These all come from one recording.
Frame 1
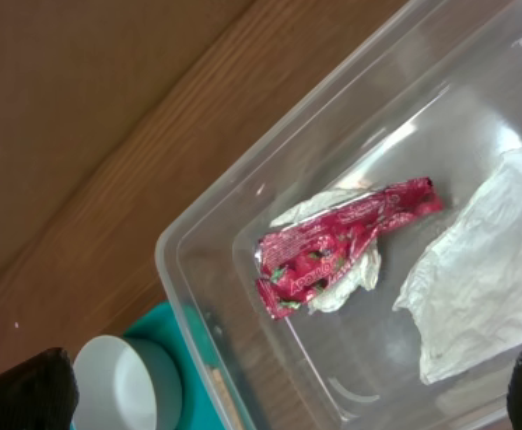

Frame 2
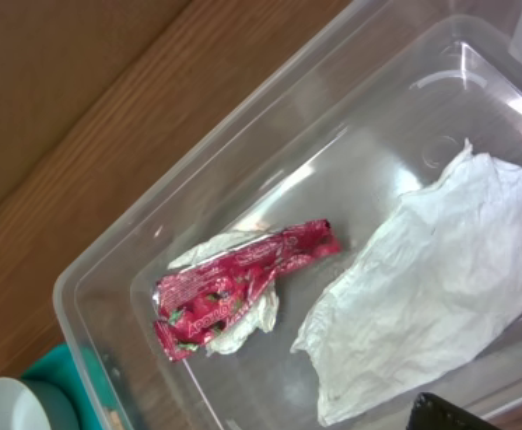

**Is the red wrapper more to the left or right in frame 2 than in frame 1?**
Left.

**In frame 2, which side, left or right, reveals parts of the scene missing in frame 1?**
Right.

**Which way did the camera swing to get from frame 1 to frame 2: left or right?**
Right.

